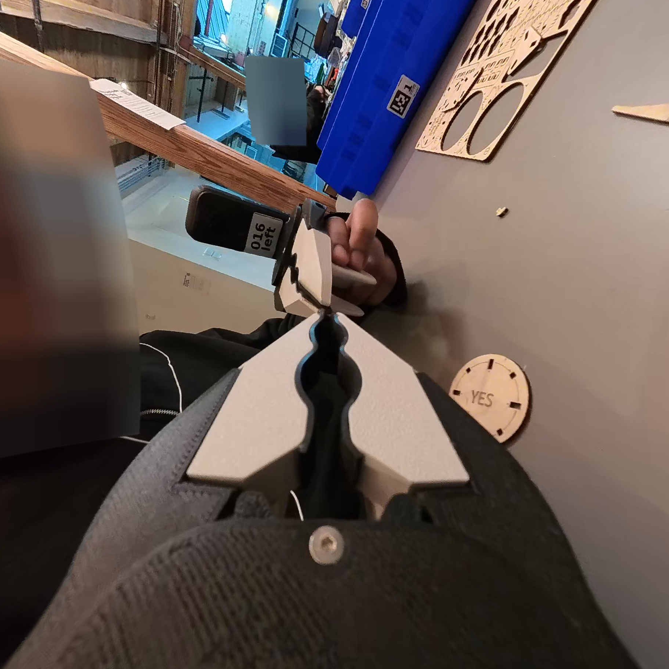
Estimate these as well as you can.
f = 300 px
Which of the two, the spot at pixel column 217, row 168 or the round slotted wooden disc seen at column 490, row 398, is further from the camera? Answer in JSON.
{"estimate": "spot at pixel column 217, row 168"}

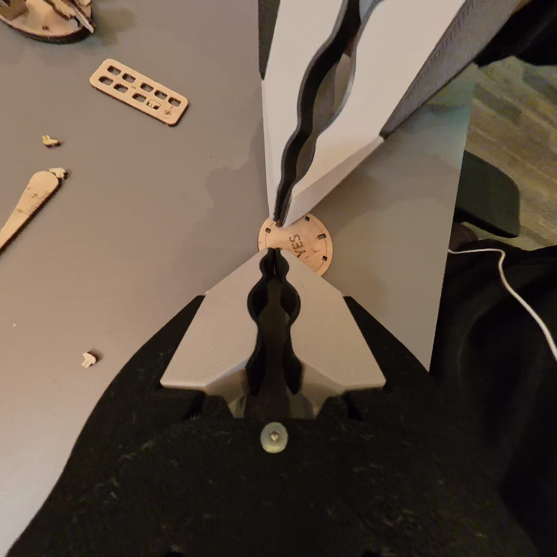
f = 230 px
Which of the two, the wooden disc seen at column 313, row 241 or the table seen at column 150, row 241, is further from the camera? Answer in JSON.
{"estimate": "wooden disc"}

